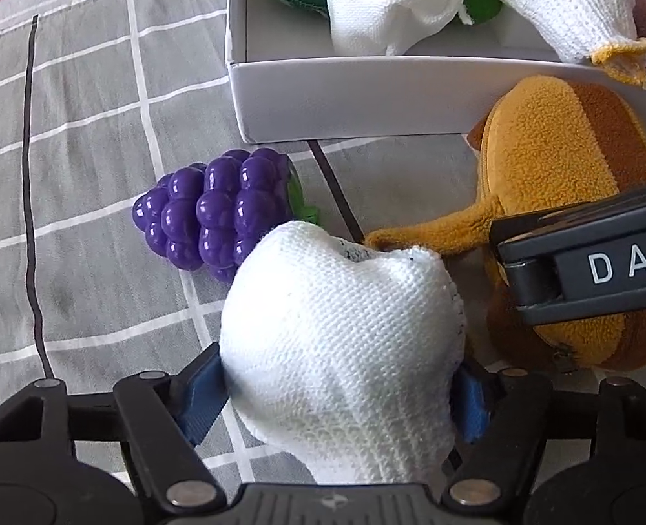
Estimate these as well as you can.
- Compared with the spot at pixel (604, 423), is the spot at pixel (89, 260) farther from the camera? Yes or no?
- yes
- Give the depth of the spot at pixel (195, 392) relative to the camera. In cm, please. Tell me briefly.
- Its depth is about 10.5 centimeters.
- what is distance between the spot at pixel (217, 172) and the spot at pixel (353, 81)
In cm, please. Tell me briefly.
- Approximately 6.4 centimeters.
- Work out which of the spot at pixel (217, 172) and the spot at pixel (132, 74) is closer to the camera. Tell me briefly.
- the spot at pixel (217, 172)
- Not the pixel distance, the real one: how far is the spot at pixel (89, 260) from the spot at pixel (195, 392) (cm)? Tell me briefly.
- About 10.9 centimeters apart.
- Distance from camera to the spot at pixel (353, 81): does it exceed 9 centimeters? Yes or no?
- yes
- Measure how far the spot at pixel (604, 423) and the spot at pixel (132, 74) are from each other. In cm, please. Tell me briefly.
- I get 24.9 centimeters.
